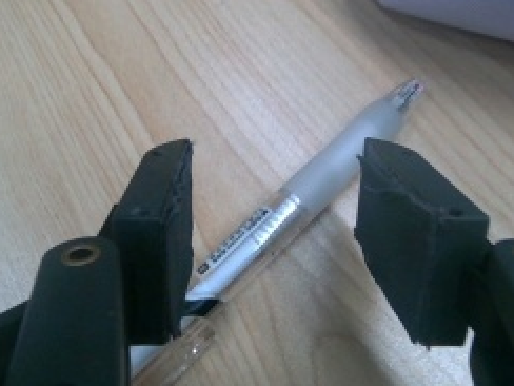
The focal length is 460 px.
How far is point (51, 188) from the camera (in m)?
0.13
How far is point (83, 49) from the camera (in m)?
0.16
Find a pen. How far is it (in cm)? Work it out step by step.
Position in the image: (325, 176)
Edge pixels: (291, 180), (319, 209)
Apparent size = sqrt((319 - 291)**2 + (209 - 180)**2) = 40 px
True size ~ 1.0 cm
Depth = focal length * true size / apparent size = 460 * 1.0 / 40 = 11.5 cm
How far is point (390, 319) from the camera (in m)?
0.11
